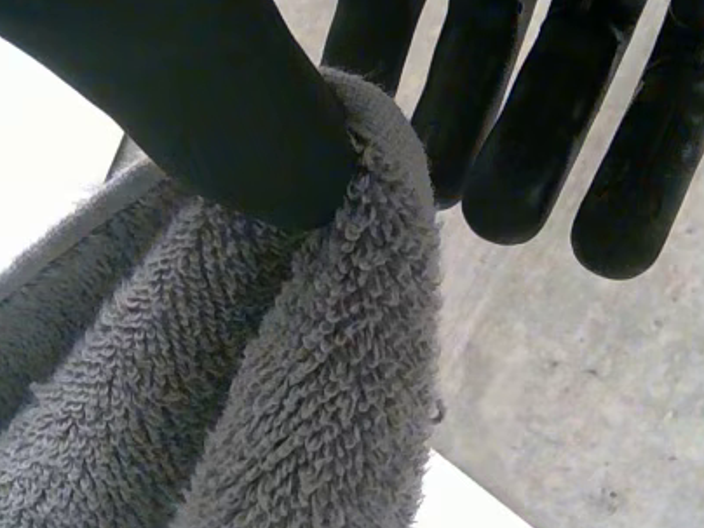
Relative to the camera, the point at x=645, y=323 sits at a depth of 633 millimeters.
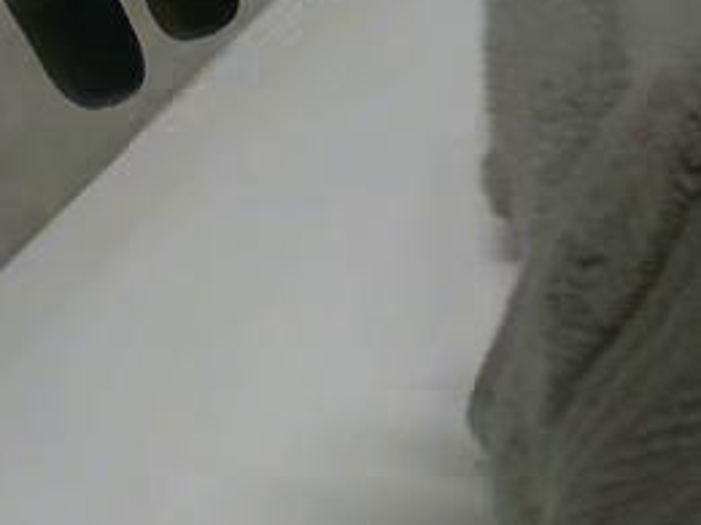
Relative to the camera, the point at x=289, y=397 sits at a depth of 336 millimeters.
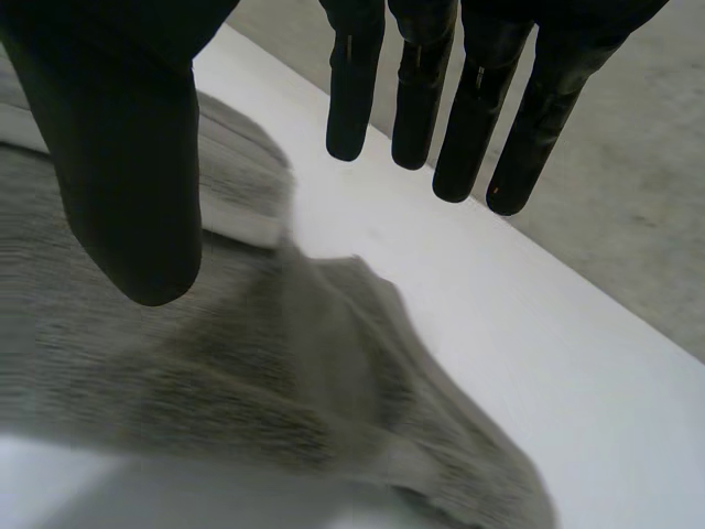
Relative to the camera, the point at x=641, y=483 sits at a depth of 350 millimeters.
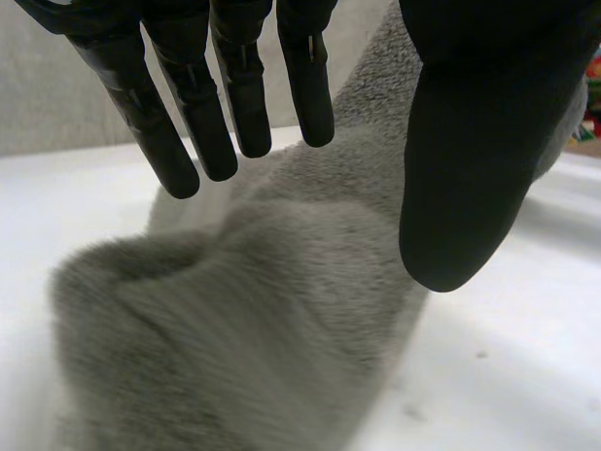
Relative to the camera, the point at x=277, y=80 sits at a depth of 838 millimeters.
